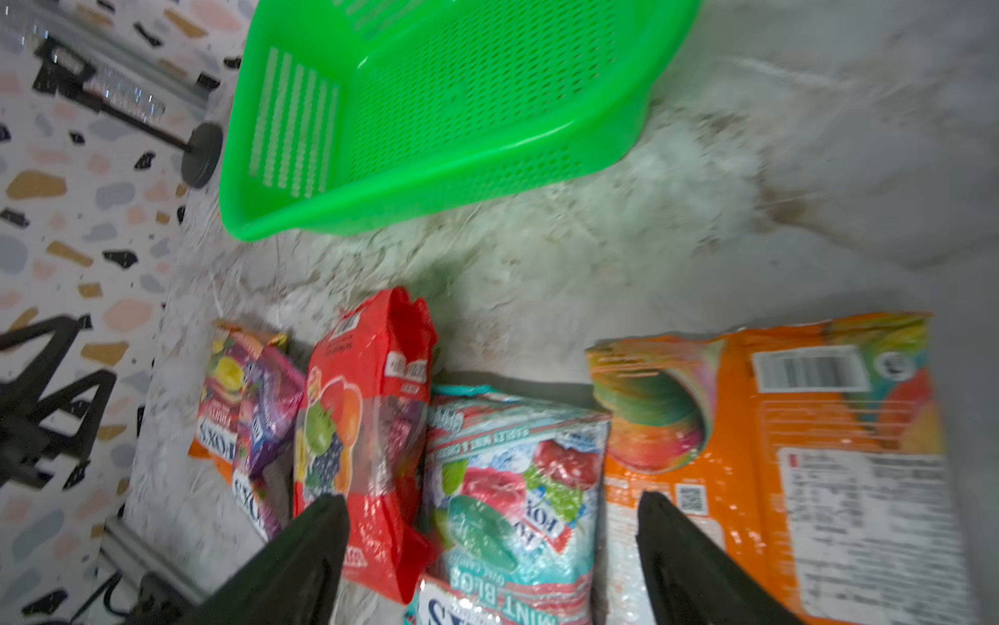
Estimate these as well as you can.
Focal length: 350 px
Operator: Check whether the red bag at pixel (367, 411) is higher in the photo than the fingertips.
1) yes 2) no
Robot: 1
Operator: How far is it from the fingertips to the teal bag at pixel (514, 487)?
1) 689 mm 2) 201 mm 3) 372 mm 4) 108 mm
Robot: 4
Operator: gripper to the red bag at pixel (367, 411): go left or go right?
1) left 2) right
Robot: 1
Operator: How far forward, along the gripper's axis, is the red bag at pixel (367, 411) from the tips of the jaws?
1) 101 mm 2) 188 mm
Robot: 1
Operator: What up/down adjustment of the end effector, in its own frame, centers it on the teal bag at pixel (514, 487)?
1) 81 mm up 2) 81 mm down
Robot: 2
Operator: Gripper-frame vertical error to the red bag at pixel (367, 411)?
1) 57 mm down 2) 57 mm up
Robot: 1
